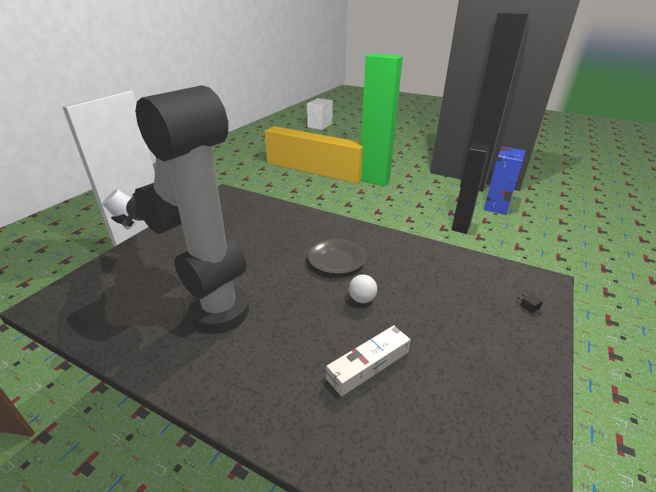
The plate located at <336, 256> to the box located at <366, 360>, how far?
~38.9 centimetres.
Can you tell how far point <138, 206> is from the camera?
~80.4 centimetres.
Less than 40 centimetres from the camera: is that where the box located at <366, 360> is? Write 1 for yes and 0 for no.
0
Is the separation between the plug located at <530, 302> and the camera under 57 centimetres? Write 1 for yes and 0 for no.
0
